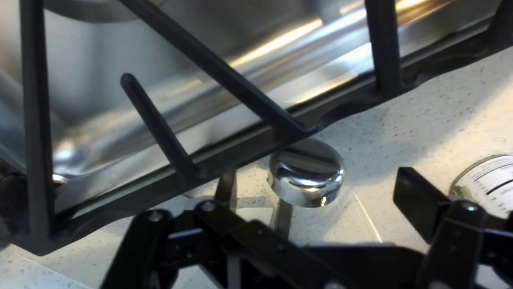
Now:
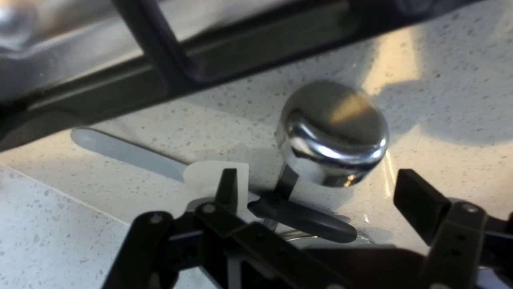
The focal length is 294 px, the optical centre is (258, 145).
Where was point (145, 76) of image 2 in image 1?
[169, 179]
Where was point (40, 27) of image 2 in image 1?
[92, 158]
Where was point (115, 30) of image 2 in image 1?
[141, 152]
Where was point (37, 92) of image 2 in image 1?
[88, 200]
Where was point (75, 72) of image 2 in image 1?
[114, 182]
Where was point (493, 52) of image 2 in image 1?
[375, 131]
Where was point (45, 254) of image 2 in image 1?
out of view
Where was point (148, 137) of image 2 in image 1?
hidden
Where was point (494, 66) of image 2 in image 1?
[380, 138]
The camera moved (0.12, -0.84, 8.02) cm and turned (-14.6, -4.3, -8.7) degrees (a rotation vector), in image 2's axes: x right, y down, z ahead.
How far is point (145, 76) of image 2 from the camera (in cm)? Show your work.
In image 1: (169, 179)
Lens distortion: small
With the camera's turn undone = (169, 179) rotated by (14.6, 4.3, 8.7) degrees = (194, 92)
Parallax in x = 194 − 145 = 49 px
Pixels from centre = 194 − 258 = -64 px
Depth = (focal length × move right − pixels from centre × move ahead) ÷ parallax = (294 × 0.12 − (-64) × 8.02) ÷ 49 = (35.28 − (-513.28)) ÷ 49 = 548.56 ÷ 49 = 11.2 cm
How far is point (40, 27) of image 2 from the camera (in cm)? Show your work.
In image 1: (92, 158)
Lens distortion: small
With the camera's turn undone = (92, 158) rotated by (14.6, 4.3, 8.7) degrees = (121, 60)
Parallax in x = 121 − 40 = 81 px
Pixels from centre = 121 − 258 = -137 px
Depth = (focal length × move right − pixels from centre × move ahead) ÷ parallax = (294 × 0.12 − (-137) × 8.02) ÷ 81 = (35.28 − (-1098.74)) ÷ 81 = 1134.02 ÷ 81 = 14.0 cm
